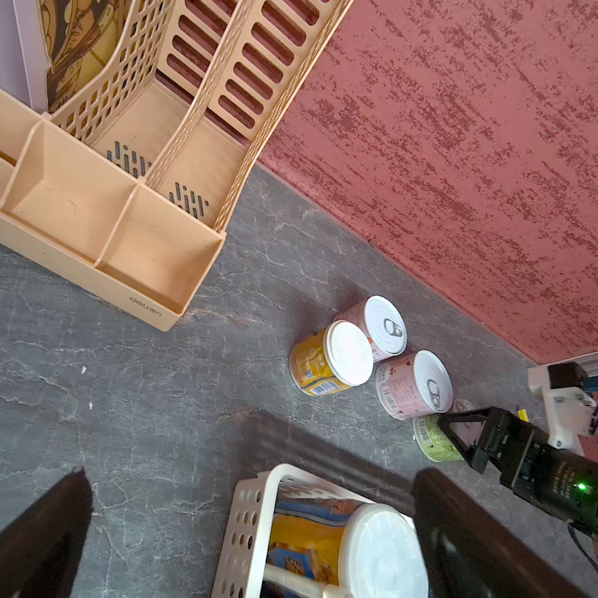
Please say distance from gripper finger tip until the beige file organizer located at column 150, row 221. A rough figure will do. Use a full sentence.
The Euclidean distance from the gripper fingertips to the beige file organizer is 26 centimetres.
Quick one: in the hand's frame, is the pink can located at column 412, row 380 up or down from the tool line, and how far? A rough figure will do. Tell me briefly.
Shift 19 centimetres down.
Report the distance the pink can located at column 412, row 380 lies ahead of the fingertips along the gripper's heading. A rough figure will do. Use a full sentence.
The axial distance from the jaws to the pink can located at column 412, row 380 is 27 centimetres.
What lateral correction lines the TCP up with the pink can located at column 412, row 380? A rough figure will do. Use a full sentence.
The sideways correction needed to align the end effector with the pink can located at column 412, row 380 is 20 centimetres right.
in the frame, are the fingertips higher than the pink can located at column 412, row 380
No.
